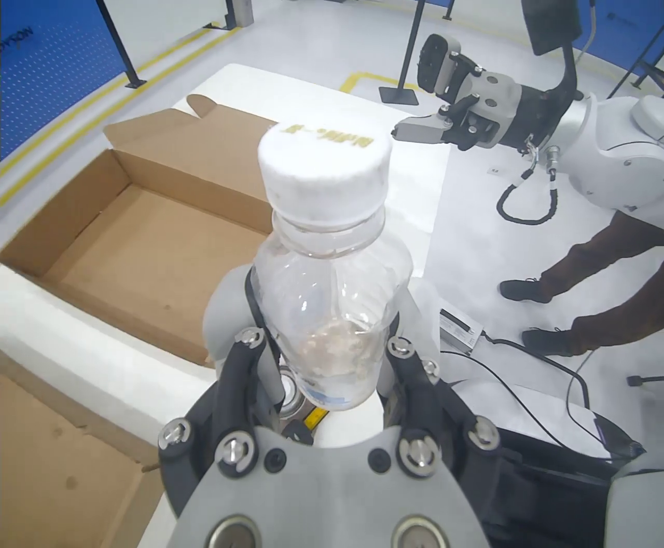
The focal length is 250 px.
1. Determine the physical width of the white cap @ (323,177). I need it in cm.
3 centimeters.
2. How far is the white cap @ (323,177) from where the picture was taken, in cm?
6 centimeters.
3. What distance separates the bottle @ (328,276) from the white cap @ (323,177), in cm?
4 centimeters.
